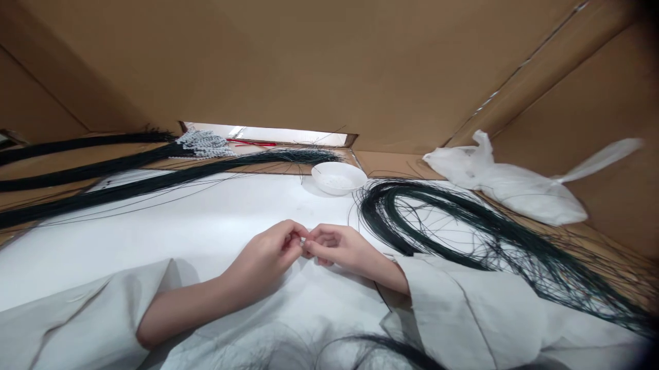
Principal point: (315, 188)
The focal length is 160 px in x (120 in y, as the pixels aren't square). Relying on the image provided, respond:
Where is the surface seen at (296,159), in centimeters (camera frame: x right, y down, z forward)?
(-4.8, -9.7, 40.9)

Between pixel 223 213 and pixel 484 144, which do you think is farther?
pixel 484 144

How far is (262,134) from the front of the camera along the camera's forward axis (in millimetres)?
551

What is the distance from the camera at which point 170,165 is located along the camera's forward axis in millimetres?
363

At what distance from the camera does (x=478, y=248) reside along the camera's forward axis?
27.8cm

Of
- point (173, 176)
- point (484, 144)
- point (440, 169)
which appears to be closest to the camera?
point (173, 176)

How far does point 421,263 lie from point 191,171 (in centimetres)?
45.3

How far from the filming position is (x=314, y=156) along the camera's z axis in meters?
0.438

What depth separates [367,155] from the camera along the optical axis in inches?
19.98

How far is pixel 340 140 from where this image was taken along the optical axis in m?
0.595

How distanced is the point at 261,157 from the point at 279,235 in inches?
11.99

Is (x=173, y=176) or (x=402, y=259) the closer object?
(x=402, y=259)

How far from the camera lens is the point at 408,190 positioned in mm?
387

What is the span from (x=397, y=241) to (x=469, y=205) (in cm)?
24.7

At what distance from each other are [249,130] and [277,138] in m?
0.131

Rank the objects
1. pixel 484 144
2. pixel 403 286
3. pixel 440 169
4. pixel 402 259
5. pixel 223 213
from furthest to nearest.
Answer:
1. pixel 440 169
2. pixel 484 144
3. pixel 223 213
4. pixel 402 259
5. pixel 403 286

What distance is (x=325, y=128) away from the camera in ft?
1.565

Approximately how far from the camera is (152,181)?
0.314 m

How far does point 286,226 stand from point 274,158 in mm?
283

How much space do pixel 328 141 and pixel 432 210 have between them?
1.398 ft

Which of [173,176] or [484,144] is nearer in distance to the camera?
[173,176]

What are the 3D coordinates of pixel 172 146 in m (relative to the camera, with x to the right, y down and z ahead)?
(-0.333, -0.129, 0.379)

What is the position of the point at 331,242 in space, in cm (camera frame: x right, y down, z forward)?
(2.3, 10.4, 23.4)
